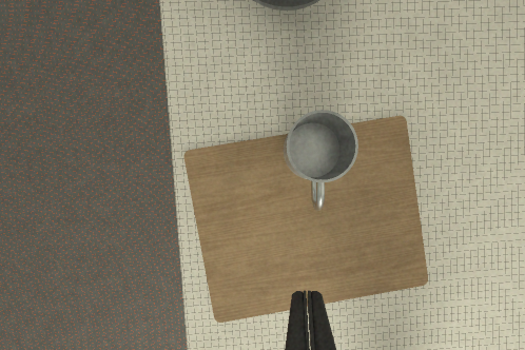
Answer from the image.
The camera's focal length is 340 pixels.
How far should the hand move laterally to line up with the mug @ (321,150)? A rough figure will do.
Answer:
Right: 41 millimetres.
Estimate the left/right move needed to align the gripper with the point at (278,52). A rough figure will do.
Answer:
Left: 16 millimetres.
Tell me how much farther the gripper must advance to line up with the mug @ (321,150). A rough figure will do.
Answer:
306 millimetres.
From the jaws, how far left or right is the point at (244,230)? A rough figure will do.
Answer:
Left: 65 millimetres.
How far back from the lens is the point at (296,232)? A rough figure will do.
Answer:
466 millimetres.
